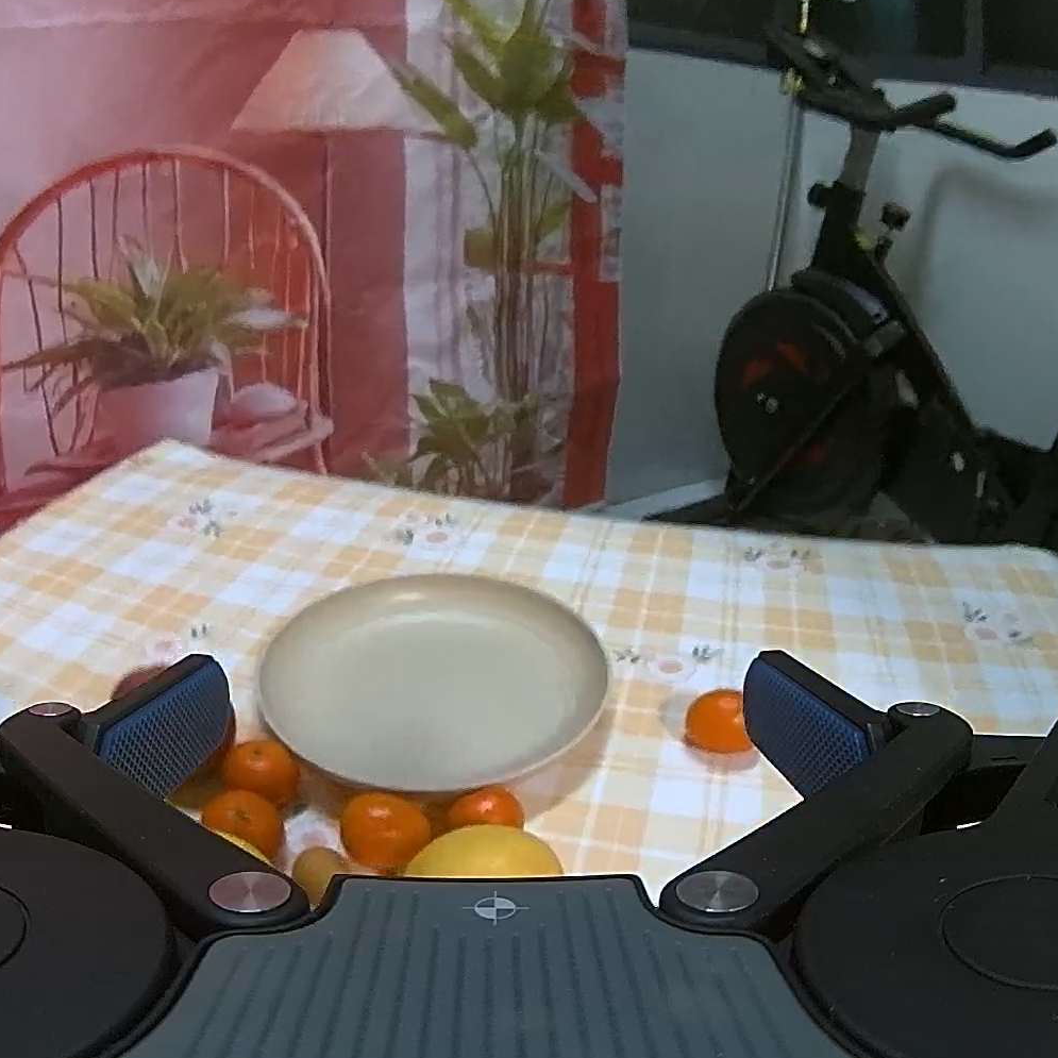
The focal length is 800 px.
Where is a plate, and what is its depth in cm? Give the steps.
Pixel: (433, 688)
Edge pixels: (258, 676), (609, 692)
Size in pixels = √((609 - 258)² + (692 - 676)²) = 351 px
True size ≈ 19.5 cm
Distance = focal length × true size / size in pixels = 800 × 19.5 / 351 = 44.4 cm
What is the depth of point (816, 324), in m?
1.362
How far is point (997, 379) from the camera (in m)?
1.296
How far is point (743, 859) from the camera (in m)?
0.062
